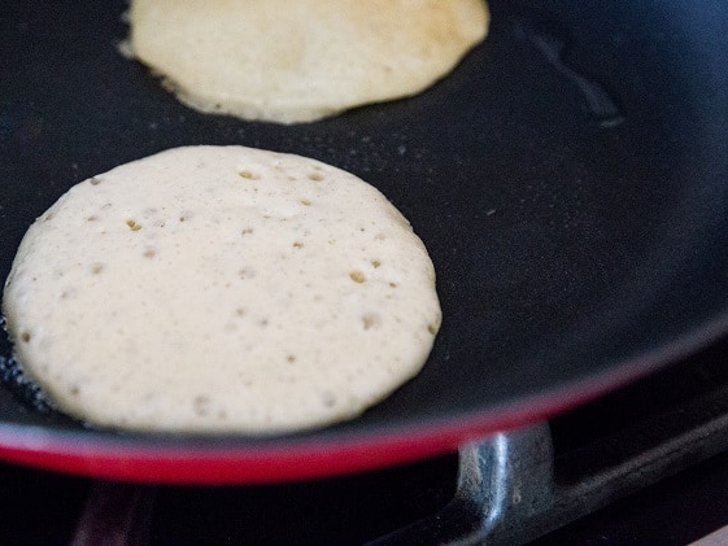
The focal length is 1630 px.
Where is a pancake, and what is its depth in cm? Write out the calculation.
Location: (221, 295)
Opposite edges: (3, 298), (435, 295)
Apparent span = √((435 − 3)² + (298 − 295)²) = 432 px
Real span ≈ 10.3 cm
Distance = focal length × real span / apparent span = 1630 × 10.3 / 432 = 38.9 cm
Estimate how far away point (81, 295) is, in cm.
38.9
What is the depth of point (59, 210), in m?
0.417
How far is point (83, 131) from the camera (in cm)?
45.0
